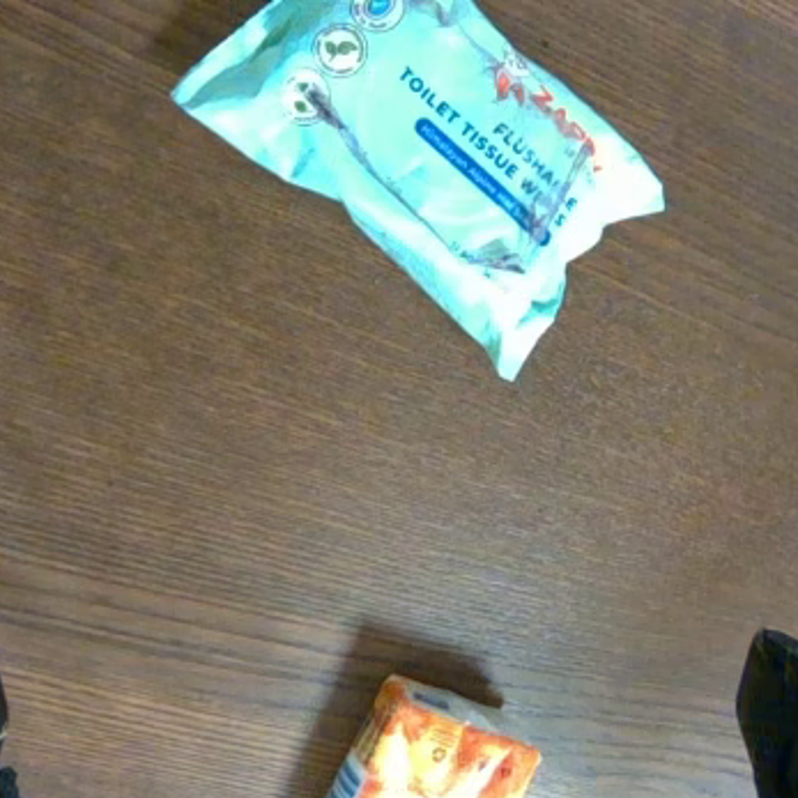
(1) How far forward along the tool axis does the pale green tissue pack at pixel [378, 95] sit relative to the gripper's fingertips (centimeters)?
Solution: 14.2cm.
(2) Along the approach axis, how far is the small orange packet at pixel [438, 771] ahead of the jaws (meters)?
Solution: 0.090m.
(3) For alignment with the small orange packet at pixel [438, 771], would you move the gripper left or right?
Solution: Right.
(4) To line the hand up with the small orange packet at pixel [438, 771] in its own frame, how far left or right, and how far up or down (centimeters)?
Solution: 1.9cm right, 13.2cm down.
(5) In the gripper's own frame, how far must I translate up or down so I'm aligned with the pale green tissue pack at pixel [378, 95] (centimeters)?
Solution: 6.1cm up.
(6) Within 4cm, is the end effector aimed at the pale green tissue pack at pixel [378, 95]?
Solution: Nope.
